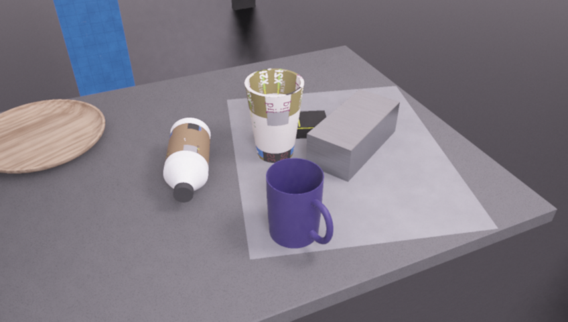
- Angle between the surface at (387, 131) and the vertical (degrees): 0
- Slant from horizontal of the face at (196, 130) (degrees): 27
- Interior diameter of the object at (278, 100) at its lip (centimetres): 8.7
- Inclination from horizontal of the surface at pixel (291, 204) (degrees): 90
